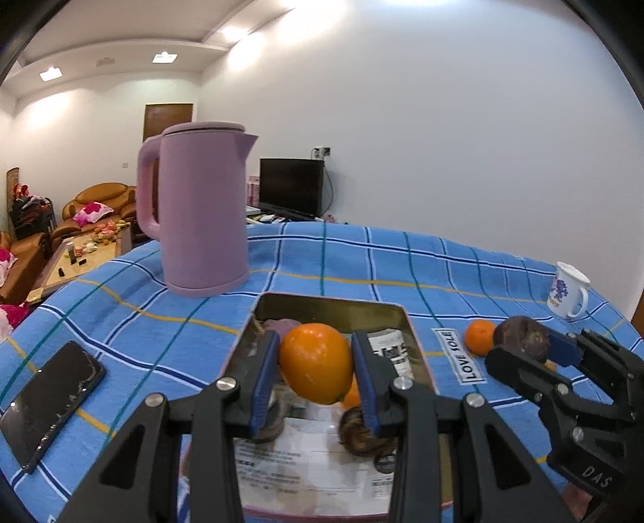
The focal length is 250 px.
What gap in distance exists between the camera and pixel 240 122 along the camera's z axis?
242.8 centimetres

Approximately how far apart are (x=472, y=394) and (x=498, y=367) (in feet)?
0.17

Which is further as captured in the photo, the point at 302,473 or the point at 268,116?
the point at 268,116

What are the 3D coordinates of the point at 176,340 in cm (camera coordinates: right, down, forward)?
(-14.5, 6.8, 22.1)

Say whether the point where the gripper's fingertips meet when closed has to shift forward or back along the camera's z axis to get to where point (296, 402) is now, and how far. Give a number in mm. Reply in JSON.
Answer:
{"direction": "forward", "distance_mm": 49}

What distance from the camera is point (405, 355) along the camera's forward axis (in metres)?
0.21

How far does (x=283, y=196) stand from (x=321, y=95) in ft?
3.10

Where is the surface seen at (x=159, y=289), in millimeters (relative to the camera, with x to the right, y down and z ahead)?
(-228, 21, 308)

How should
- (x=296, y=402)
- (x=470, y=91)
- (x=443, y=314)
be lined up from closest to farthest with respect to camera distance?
(x=296, y=402) < (x=443, y=314) < (x=470, y=91)

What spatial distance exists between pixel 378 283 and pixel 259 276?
18.7 cm

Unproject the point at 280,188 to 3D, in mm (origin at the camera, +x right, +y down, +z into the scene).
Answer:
(-304, -750, 2033)

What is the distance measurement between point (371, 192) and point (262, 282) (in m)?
1.46

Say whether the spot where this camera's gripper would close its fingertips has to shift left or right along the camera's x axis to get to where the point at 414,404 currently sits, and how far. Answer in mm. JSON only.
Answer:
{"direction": "right", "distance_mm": 32}

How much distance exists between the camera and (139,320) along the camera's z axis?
9.26 inches

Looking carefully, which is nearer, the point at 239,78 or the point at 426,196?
the point at 426,196

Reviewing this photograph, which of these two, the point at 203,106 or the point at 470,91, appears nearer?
the point at 470,91

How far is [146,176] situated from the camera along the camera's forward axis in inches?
11.33

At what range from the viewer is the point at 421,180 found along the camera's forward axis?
4.409ft

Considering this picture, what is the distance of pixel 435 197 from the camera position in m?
1.32

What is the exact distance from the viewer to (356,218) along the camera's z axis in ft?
5.76

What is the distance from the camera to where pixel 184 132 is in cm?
22.7

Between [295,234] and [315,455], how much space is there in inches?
14.12

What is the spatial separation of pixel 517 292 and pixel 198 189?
0.60m

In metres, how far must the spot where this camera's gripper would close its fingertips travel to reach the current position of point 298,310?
0.13

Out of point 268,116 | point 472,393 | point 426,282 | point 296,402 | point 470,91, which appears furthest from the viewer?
point 268,116

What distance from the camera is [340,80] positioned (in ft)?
4.80

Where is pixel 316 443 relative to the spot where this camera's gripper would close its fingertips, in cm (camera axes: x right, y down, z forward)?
(0.1, 8.6, 1.5)
